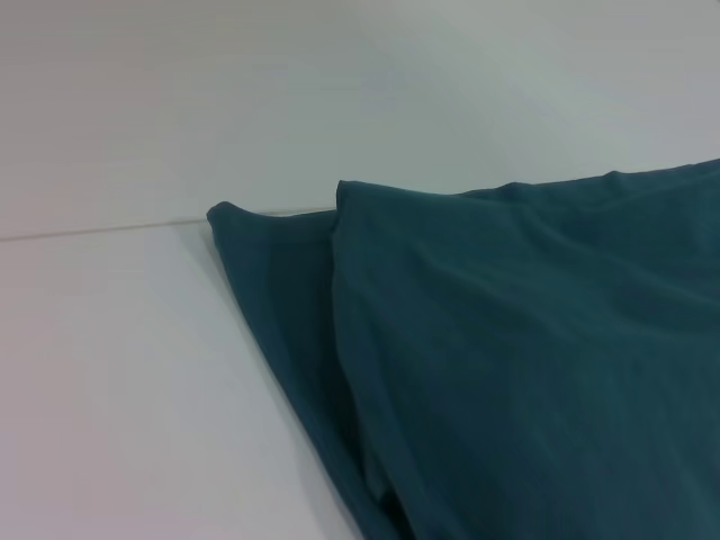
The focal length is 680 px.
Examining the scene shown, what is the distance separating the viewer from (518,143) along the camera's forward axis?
461 mm

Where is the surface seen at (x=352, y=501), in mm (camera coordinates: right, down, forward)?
(0, 72, 219)

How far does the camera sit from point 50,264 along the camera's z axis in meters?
0.288

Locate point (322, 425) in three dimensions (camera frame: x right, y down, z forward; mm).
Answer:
(-10, 53, 240)

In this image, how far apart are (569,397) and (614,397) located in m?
0.020

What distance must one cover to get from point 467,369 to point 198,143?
0.675 ft

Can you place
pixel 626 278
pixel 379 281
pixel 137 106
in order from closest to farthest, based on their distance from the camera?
1. pixel 379 281
2. pixel 626 278
3. pixel 137 106

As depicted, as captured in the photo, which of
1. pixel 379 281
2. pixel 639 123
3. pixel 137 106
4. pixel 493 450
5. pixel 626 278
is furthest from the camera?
pixel 639 123

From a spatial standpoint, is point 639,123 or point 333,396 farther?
point 639,123

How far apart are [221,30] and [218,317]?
0.312m

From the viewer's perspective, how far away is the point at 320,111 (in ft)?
1.455

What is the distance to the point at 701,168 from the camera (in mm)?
474

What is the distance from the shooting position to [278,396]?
25.4 cm

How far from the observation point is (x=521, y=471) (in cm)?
24.0

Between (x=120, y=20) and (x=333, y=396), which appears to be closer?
(x=333, y=396)

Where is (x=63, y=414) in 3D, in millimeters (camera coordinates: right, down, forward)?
(-97, 47, 233)

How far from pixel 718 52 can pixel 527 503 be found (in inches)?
26.21

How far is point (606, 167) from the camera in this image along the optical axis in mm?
457

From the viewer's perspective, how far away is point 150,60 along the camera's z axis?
17.96 inches

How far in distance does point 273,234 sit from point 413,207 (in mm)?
77

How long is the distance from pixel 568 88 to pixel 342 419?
0.410 meters

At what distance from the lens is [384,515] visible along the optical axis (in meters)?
0.219

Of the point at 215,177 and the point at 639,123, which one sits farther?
the point at 639,123
